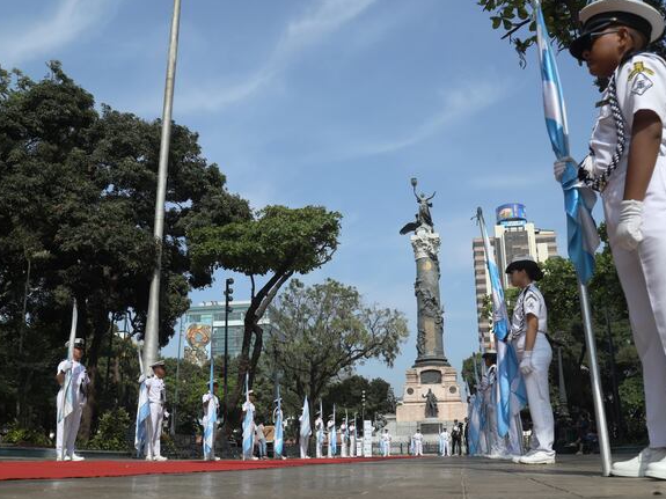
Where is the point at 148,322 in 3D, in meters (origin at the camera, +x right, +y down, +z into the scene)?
(-4.72, 1.87, 16.52)

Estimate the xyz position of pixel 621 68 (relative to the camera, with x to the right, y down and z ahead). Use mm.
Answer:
(1450, -909, 3292)

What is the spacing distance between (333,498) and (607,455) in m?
1.87

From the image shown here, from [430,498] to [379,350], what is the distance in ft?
106

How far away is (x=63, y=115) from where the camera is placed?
72.7 ft

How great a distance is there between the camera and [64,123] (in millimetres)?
22553

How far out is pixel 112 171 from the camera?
857 inches

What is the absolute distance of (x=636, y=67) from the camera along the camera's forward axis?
320 centimetres

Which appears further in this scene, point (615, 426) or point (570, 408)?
point (570, 408)

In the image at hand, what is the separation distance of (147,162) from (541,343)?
19224 millimetres

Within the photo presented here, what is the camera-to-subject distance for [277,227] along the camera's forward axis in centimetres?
2310

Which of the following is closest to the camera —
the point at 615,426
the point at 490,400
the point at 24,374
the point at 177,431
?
the point at 490,400

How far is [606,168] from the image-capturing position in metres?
3.34

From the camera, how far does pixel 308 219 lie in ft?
79.4

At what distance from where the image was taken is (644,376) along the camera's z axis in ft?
11.0

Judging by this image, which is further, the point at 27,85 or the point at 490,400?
the point at 27,85

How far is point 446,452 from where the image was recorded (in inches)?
1227

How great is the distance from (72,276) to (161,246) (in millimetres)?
3528

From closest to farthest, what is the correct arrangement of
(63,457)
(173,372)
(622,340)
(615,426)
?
(63,457), (615,426), (622,340), (173,372)

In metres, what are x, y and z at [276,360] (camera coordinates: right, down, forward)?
(-3.02, 5.90, 34.33)

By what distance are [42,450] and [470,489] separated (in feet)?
45.0

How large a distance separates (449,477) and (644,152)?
1.97 metres

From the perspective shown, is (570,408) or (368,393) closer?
(570,408)
